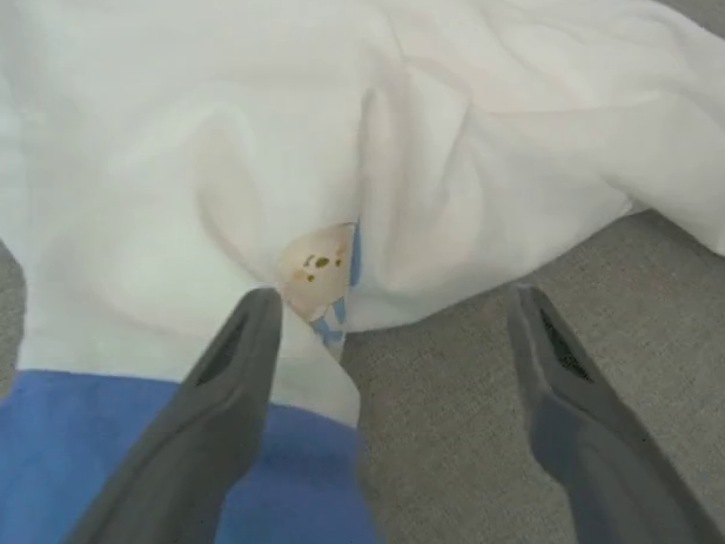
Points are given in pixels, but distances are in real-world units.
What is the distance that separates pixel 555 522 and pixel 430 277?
83 mm

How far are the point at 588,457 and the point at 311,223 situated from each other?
0.089 meters

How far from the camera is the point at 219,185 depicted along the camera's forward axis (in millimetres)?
147

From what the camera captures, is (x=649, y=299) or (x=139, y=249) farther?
(x=649, y=299)

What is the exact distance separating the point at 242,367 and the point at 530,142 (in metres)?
0.112

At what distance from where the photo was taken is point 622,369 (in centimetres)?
19.0

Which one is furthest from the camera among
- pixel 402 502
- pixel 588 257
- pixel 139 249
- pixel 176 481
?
pixel 588 257

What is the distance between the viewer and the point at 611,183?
0.168 m

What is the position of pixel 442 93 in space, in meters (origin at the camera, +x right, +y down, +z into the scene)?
(0.022, -0.050, 0.156)

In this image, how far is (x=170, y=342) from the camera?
0.132 meters

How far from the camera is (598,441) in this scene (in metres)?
0.070

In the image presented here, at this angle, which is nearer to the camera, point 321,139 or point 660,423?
point 321,139

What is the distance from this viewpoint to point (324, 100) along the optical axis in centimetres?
14.9

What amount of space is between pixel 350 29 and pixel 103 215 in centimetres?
8.6

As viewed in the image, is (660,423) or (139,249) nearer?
(139,249)

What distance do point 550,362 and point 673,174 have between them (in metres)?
0.119

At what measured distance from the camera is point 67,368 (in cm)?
12.8

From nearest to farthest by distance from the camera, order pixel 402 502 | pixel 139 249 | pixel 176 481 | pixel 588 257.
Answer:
pixel 176 481
pixel 139 249
pixel 402 502
pixel 588 257

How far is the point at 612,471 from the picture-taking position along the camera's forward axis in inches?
2.62

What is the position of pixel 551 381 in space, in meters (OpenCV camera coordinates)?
(0.026, 0.015, 0.079)

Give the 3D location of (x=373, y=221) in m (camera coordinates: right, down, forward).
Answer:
(0.003, -0.013, 0.148)

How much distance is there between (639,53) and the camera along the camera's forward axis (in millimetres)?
184

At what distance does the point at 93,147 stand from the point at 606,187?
0.149m
